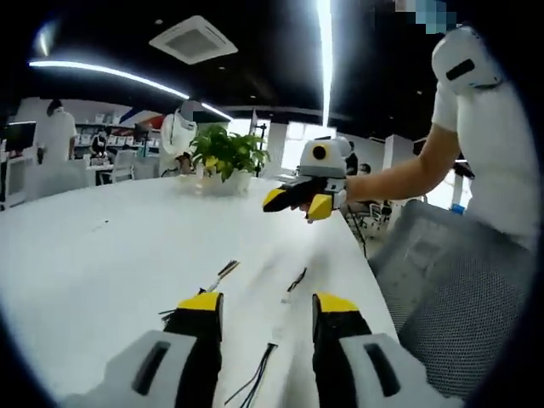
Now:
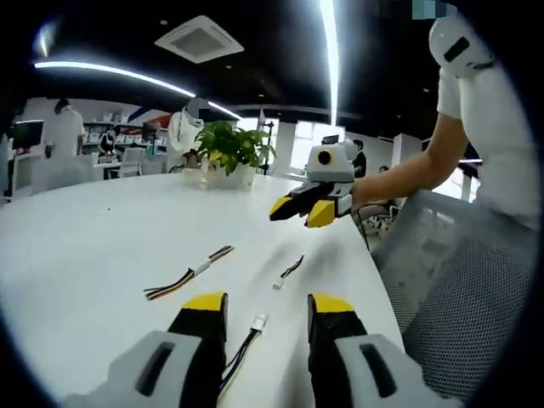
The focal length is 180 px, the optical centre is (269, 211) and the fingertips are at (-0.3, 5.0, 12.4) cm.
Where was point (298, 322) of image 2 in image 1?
[302, 325]
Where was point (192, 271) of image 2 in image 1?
[204, 290]
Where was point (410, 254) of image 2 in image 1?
[405, 262]
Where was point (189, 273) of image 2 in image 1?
[200, 292]
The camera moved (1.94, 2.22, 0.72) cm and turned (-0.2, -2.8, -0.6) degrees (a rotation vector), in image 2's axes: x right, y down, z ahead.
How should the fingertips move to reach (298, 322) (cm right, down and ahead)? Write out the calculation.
In image 1: (302, 325)
Lens distortion: too large to triangulate
Estimated depth ≈ 15.0 cm
Right of the camera ≈ 2.8 cm
Down from the camera ≈ 10.8 cm
Offset = (right, down, depth) - fingertips = (2.8, 10.8, 15.0) - (-0.3, 5.0, 12.4) = (3.1, 5.8, 2.6) cm
Between the fingers? no
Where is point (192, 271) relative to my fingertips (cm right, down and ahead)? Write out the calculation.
In image 1: (204, 290)
Lens distortion: large, but it has little effect on this depth
Corrected for the turn = (204, 290) rotated by (0.2, 2.8, 0.6) degrees = (213, 287)
Disparity in x = 213 - 192 = 21 px
Pixels from centre = 213 - 269 = -56 px
Depth = (focal length × move right - pixels from centre × move ahead) / disparity = (180 × 1.94 - (-56) × 0.72) / 21 = (349.2 - (-40.32)) / 21 = 389.52 / 21 = 18.5 cm
Right of the camera ≈ -8.8 cm
Down from the camera ≈ 6.8 cm
Offset = (right, down, depth) - fingertips = (-8.8, 6.8, 18.5) - (-0.3, 5.0, 12.4) = (-8.5, 1.8, 6.1) cm
Between the fingers? no
